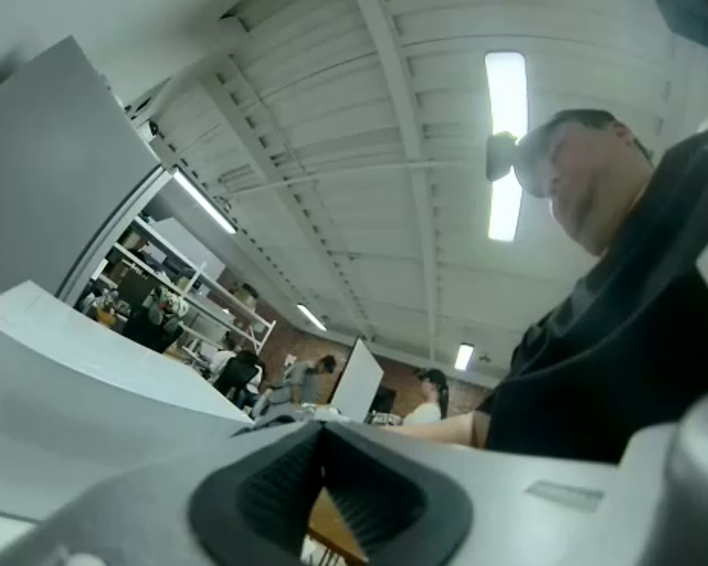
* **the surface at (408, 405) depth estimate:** 4.13 meters
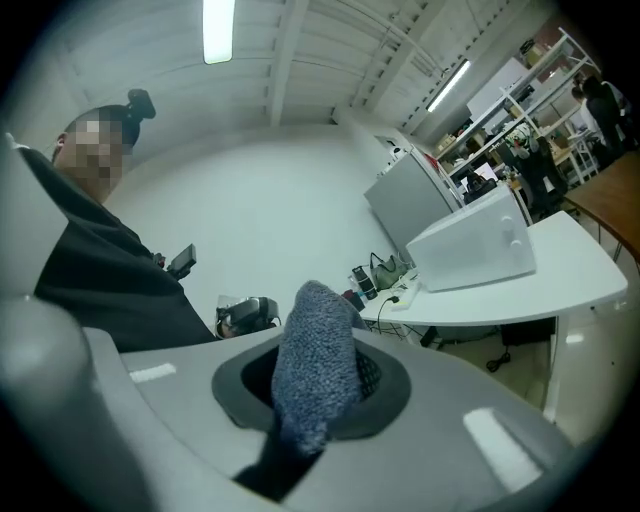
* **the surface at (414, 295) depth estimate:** 0.65 meters
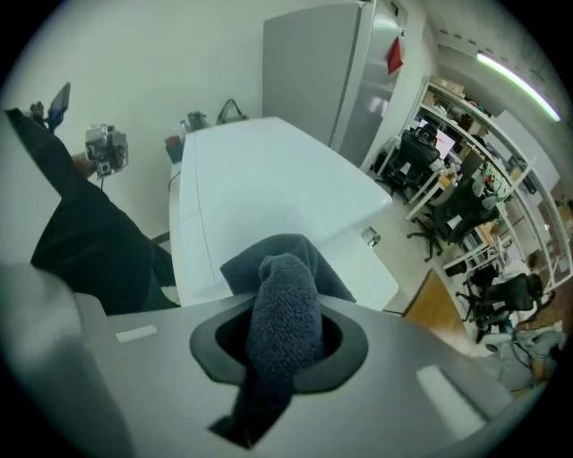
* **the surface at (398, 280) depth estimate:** 1.07 meters
